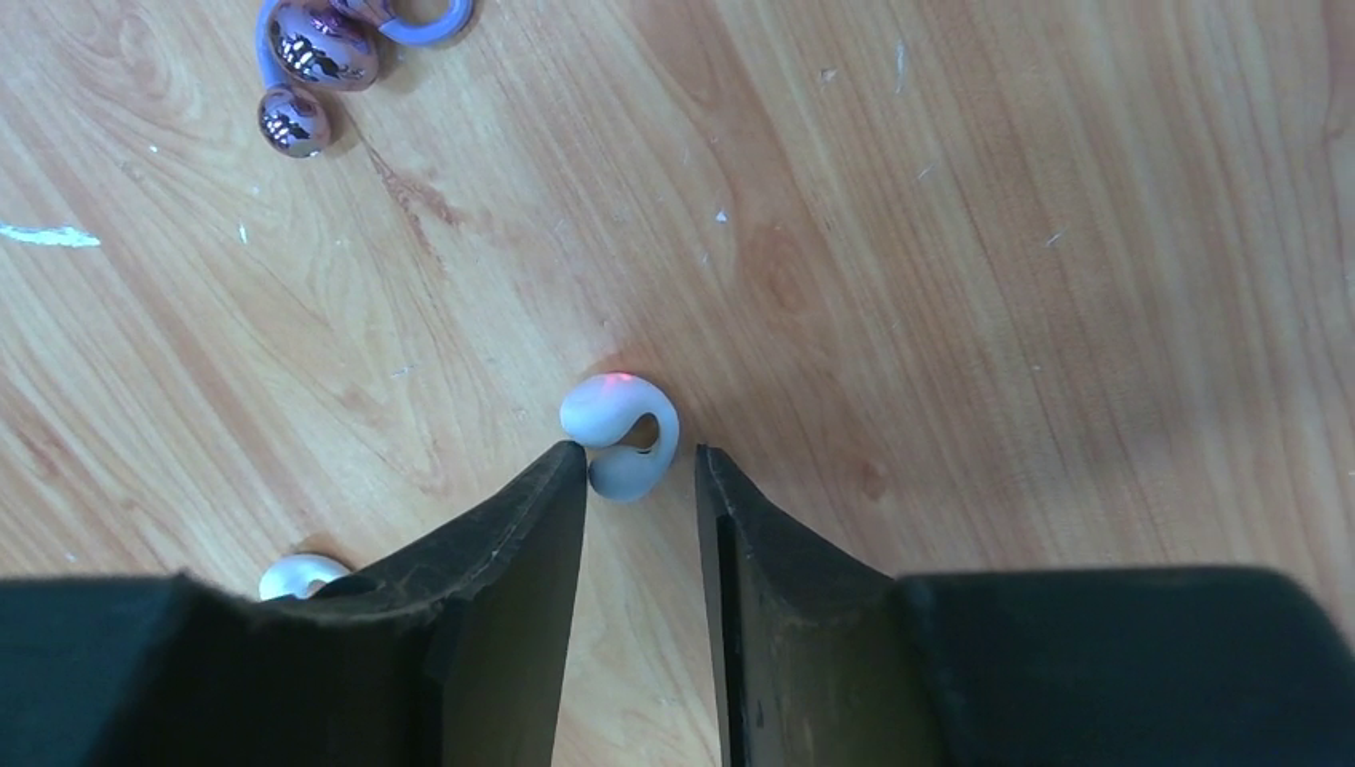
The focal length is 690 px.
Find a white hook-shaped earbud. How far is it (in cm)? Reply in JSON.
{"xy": [614, 398], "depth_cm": 14.3}
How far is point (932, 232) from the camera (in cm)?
12.5
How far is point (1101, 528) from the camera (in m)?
0.140
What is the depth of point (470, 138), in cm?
13.4
